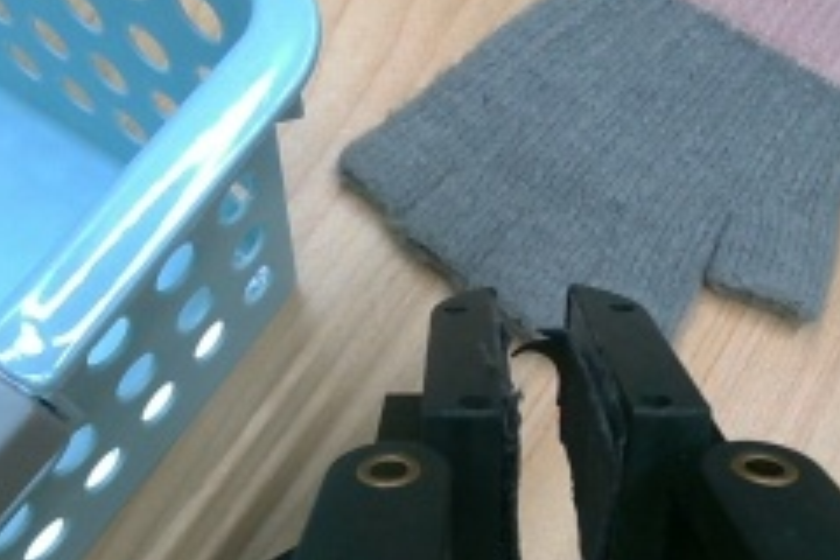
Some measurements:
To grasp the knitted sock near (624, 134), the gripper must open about 106 mm.
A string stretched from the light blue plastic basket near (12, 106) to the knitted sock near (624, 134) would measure 150 mm.
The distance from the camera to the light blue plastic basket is 183 mm.
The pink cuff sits 204 mm from the camera.
